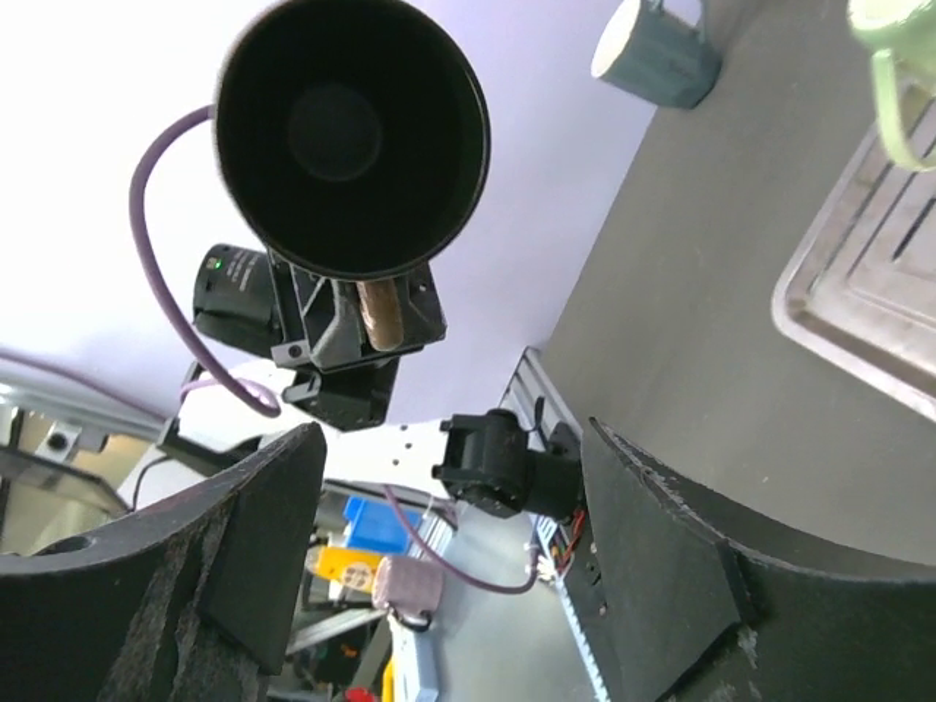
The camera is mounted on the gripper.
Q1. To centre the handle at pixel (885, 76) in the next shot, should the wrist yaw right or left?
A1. right

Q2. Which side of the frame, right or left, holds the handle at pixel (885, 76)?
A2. right

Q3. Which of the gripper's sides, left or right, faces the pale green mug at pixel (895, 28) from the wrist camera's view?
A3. right

